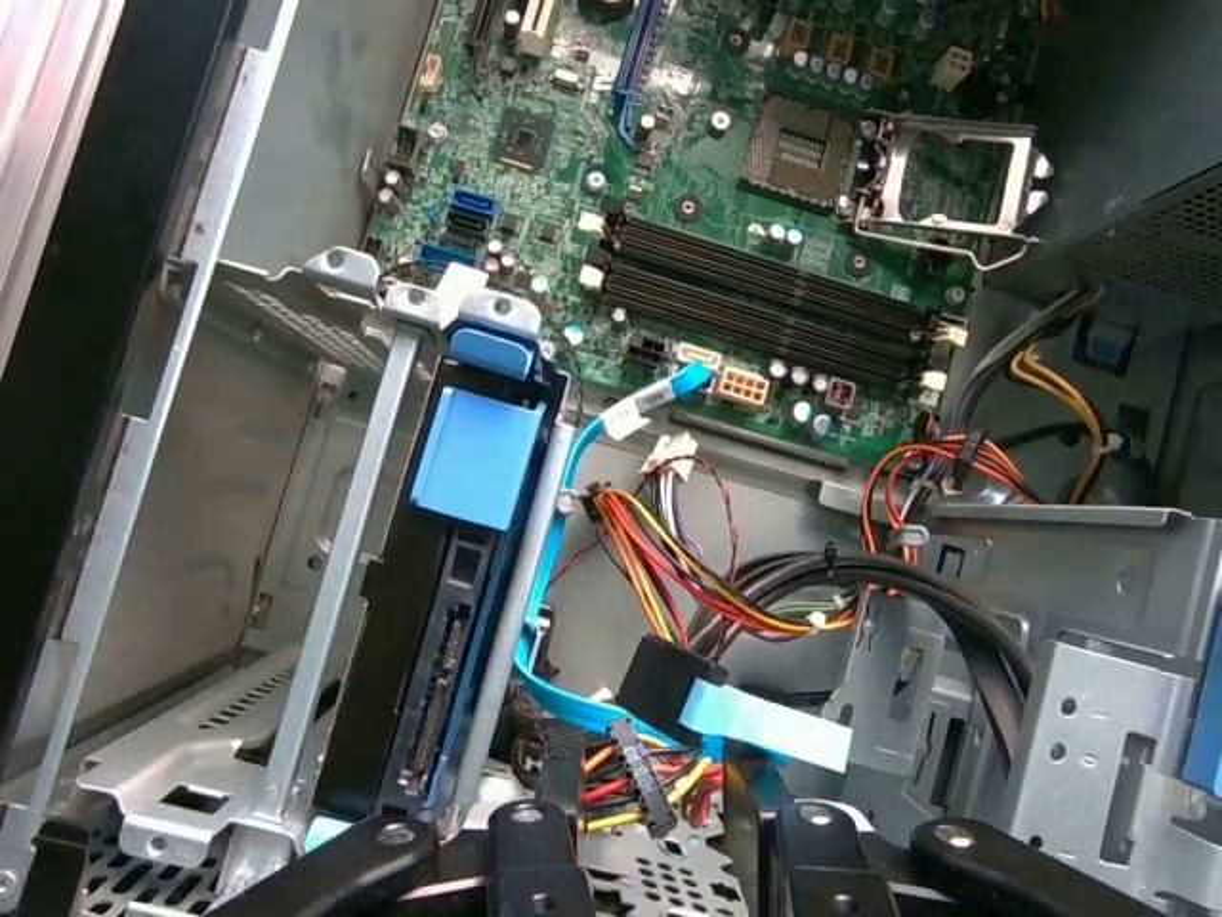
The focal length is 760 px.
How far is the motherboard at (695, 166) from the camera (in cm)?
31.2
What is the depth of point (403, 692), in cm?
16.2
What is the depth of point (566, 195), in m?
0.306
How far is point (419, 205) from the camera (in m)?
0.301
